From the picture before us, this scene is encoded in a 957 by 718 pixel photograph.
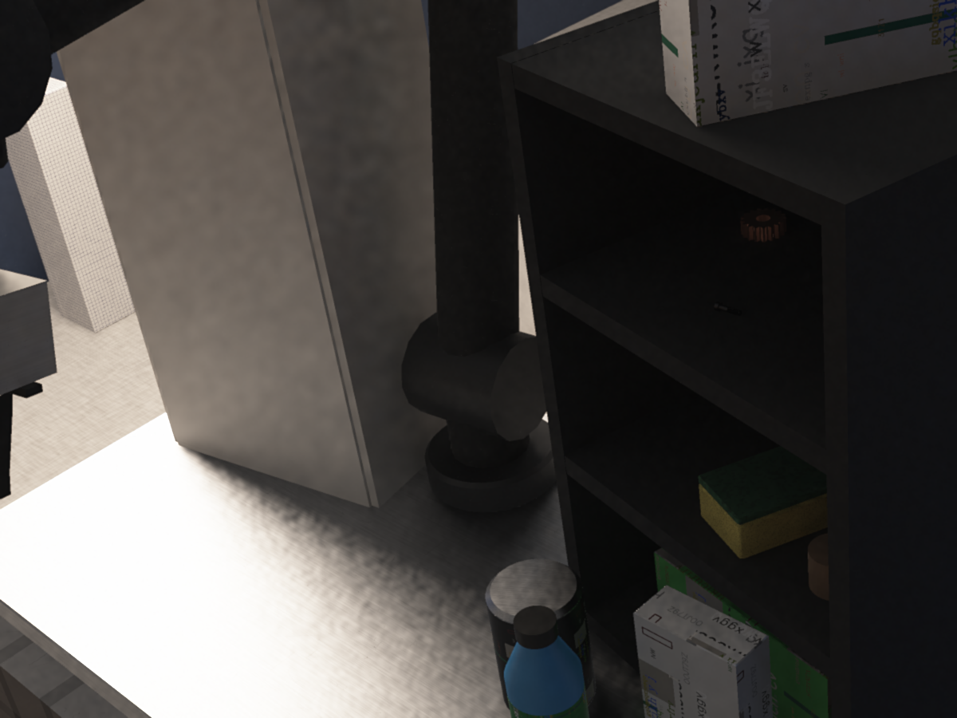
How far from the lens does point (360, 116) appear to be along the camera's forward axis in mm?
1261

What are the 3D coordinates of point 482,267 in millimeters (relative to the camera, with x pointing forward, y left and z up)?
(1280, -3, 80)

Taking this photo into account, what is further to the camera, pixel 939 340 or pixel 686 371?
pixel 686 371

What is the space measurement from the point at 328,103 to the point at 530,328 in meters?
2.042

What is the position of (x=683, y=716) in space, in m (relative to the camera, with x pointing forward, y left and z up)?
(0.999, -0.140, -0.245)

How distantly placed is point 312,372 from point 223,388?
0.138 meters

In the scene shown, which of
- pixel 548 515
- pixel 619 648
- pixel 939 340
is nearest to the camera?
pixel 939 340

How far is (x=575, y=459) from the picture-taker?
112.0cm

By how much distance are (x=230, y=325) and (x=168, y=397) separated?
0.551ft

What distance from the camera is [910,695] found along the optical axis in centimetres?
93.5

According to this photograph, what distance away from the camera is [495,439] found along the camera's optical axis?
4.440 ft

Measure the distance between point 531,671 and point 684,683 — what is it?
4.11 inches

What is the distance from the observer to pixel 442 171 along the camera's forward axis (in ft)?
4.132

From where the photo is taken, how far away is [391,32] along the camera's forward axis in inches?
50.13

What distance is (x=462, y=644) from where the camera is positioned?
122.1 centimetres

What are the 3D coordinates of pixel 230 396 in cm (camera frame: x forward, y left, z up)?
(144.1, 24.4, -3.7)

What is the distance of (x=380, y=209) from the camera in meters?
1.310

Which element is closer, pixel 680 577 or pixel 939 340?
pixel 939 340

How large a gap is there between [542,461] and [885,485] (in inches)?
22.07

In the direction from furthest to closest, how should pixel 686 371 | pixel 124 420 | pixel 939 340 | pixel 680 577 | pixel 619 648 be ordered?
1. pixel 124 420
2. pixel 619 648
3. pixel 680 577
4. pixel 686 371
5. pixel 939 340

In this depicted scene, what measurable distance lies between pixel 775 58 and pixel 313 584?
695 mm

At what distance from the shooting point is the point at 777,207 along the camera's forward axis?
3.544 feet

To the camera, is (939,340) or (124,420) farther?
(124,420)
